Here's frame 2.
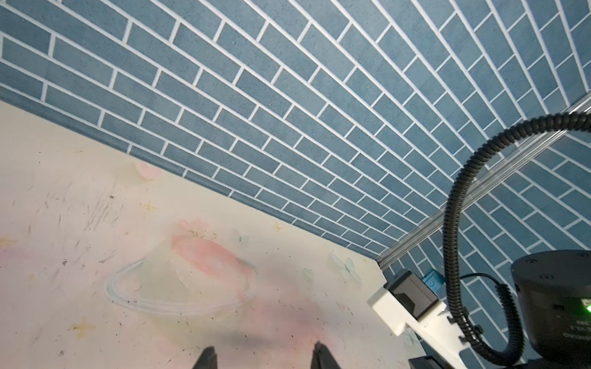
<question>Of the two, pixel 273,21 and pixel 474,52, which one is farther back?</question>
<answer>Pixel 474,52</answer>
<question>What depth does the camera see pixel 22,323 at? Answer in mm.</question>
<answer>~229 mm</answer>
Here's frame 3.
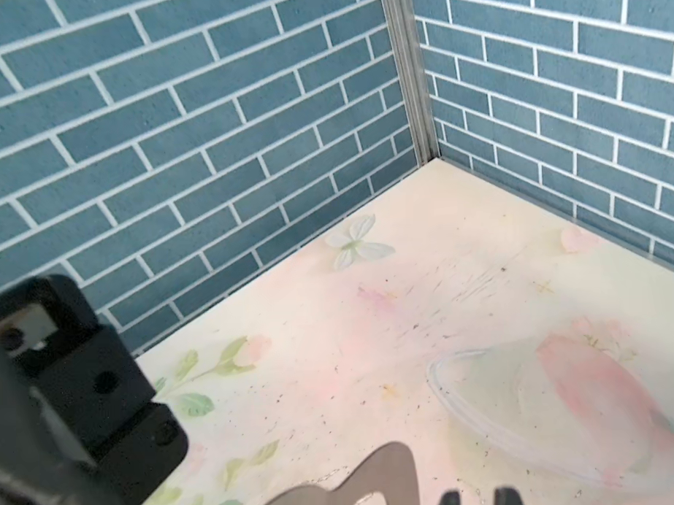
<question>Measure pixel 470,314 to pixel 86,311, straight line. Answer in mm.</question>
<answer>~479 mm</answer>
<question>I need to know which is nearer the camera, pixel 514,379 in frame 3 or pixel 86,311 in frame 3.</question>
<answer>Pixel 86,311 in frame 3</answer>
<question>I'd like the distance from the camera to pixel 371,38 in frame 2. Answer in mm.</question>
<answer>~535 mm</answer>
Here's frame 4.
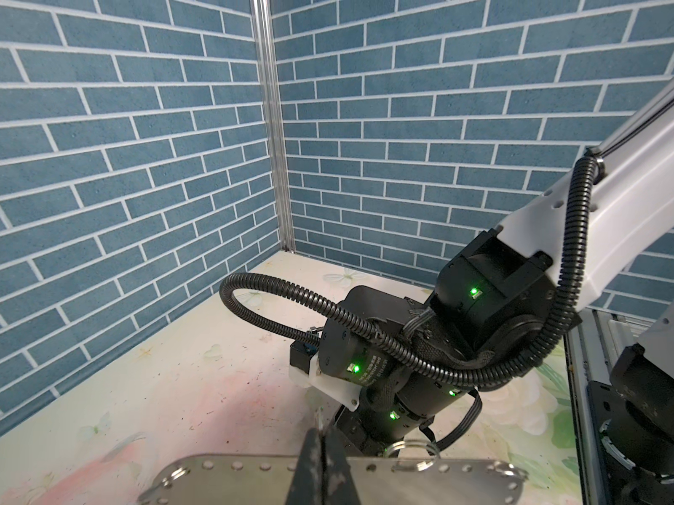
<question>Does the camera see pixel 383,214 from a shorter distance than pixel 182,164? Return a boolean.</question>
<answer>False</answer>
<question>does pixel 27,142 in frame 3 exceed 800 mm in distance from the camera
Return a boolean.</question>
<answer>False</answer>
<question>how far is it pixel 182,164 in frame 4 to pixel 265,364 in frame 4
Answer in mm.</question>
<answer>~426 mm</answer>
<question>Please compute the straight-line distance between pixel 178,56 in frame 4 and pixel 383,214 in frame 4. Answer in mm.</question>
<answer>~536 mm</answer>
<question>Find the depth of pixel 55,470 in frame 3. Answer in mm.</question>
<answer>~109 mm</answer>
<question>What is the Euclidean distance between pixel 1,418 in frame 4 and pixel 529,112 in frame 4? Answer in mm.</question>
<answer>~990 mm</answer>
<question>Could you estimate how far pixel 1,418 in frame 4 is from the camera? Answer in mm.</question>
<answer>~390 mm</answer>
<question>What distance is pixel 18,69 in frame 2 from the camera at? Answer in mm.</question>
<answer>~394 mm</answer>
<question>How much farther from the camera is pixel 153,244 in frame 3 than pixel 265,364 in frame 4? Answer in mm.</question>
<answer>235 mm</answer>
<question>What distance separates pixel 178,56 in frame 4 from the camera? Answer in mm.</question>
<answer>~556 mm</answer>
